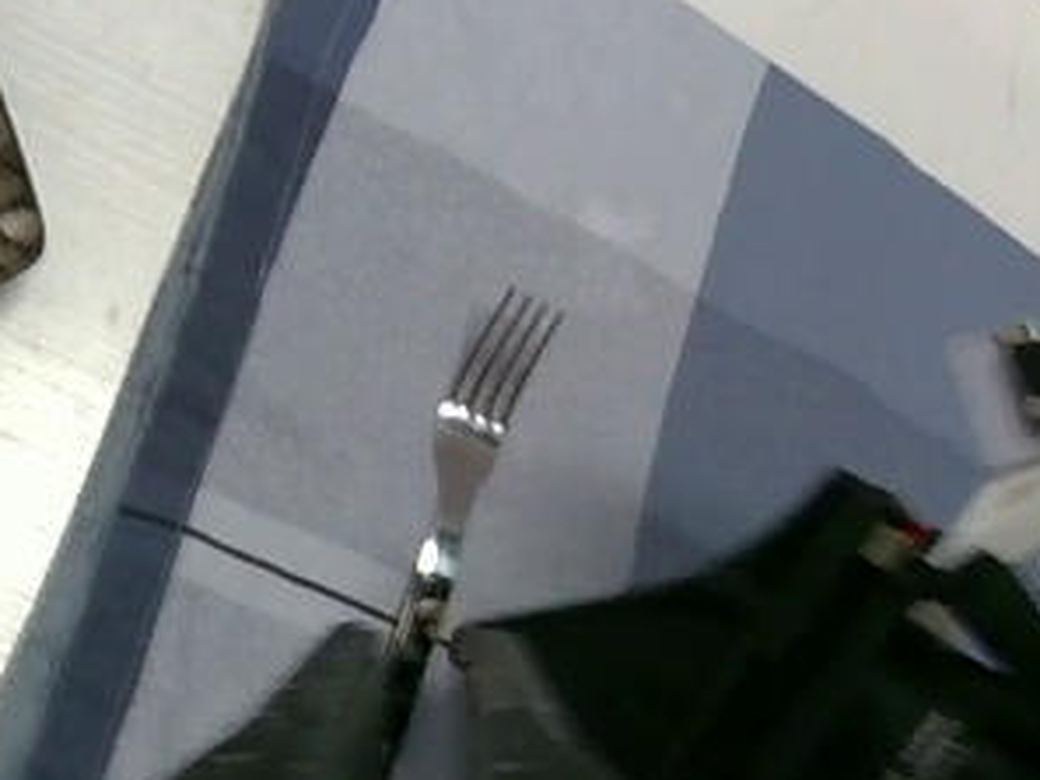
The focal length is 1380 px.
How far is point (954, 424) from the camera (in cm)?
57.3
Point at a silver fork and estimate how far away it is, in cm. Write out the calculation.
Location: (512, 337)
Edge pixels: (389, 647), (526, 295)
Size in pixels = √((526 − 389)² + (647 − 295)²) = 378 px
True size ≈ 13.3 cm
Depth = focal length × true size / size in pixels = 1380 × 13.3 / 378 = 48.6 cm
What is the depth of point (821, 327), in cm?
54.5
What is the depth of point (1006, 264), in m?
0.602
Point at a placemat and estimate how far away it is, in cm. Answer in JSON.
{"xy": [481, 110], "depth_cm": 48.3}
